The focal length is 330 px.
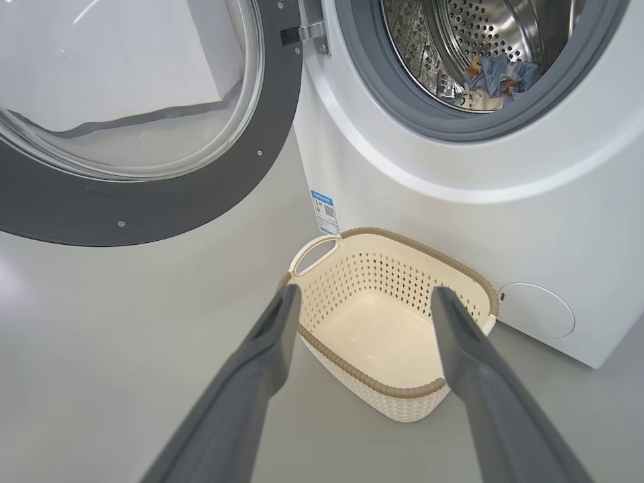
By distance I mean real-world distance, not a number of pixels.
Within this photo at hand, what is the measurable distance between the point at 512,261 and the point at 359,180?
0.26m

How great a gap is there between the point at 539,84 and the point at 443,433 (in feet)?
1.34

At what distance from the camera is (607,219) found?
0.959 feet

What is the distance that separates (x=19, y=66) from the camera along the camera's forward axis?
0.32m

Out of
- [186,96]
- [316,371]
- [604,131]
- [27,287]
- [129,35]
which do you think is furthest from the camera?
[27,287]

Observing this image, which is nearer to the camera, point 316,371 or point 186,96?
point 186,96

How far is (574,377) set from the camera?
408 mm

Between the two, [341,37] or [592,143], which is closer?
[592,143]

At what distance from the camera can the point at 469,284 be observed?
0.43 meters

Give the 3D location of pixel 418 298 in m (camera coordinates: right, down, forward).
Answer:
(0.156, 0.093, 0.519)

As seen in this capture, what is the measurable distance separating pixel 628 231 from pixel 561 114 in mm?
131

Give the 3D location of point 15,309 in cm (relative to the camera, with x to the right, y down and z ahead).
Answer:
(-65.4, 14.5, 74.0)

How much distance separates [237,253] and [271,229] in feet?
0.33

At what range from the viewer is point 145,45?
35.9 centimetres

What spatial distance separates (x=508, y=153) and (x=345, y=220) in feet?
1.10

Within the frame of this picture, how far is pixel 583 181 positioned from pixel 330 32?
1.174ft

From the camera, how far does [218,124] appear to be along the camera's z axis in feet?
1.43

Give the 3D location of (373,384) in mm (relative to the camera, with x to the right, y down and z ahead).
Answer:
(53, 145, 330)

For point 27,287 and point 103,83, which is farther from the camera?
point 27,287

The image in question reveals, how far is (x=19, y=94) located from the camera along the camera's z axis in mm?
329

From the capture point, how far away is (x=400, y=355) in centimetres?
49.6

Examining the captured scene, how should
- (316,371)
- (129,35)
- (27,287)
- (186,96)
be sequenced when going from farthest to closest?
(27,287) → (316,371) → (186,96) → (129,35)

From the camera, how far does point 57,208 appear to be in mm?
394
